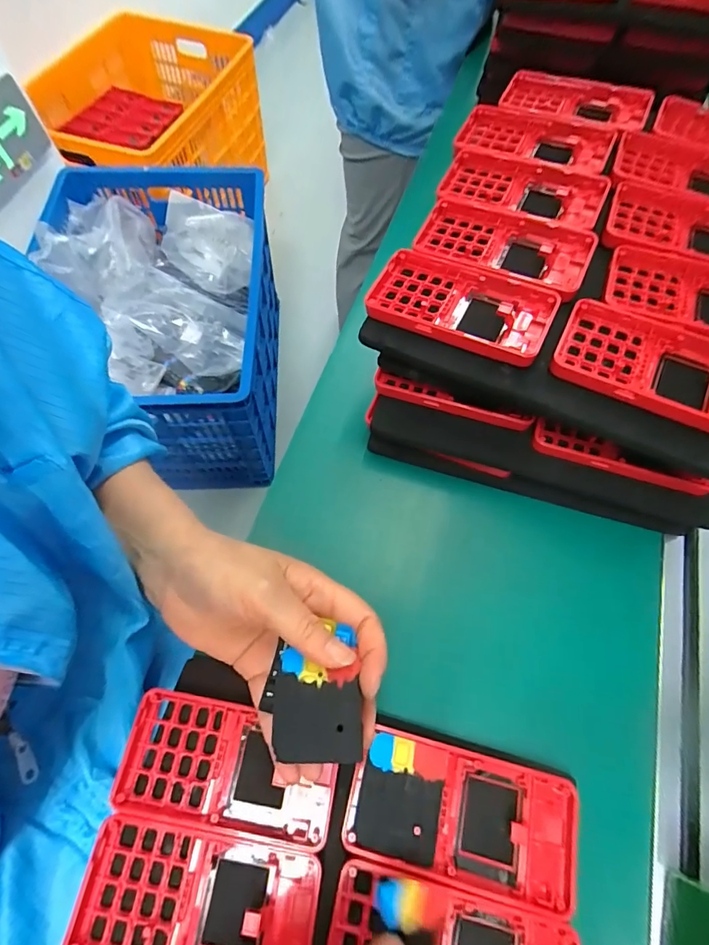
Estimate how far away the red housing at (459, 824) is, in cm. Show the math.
Opposite edges: (351, 787), (577, 853)
True size: about 13.1 cm
Size in the image = sqrt((577 - 351)^2 + (853 - 787)^2) = 235 px
Focal length: about 450 px
Depth = focal length * true size / size in the image = 450 * 13.1 / 235 = 25.1 cm
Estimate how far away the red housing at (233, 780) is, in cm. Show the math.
Opposite edges: (126, 746), (333, 793)
True size: about 12.4 cm
Size in the image = sqrt((333 - 126)^2 + (793 - 746)^2) = 212 px
Depth = focal length * true size / size in the image = 450 * 12.4 / 212 = 26.3 cm
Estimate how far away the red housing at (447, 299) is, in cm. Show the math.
Opposite edges: (376, 280), (548, 332)
True size: about 12.6 cm
Size in the image = sqrt((548 - 376)^2 + (332 - 280)^2) = 180 px
Depth = focal length * true size / size in the image = 450 * 12.6 / 180 = 31.5 cm
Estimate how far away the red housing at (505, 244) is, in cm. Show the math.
Opposite edges: (427, 216), (588, 270)
True size: about 12.7 cm
Size in the image = sqrt((588 - 427)^2 + (270 - 216)^2) = 170 px
Depth = focal length * true size / size in the image = 450 * 12.7 / 170 = 33.6 cm
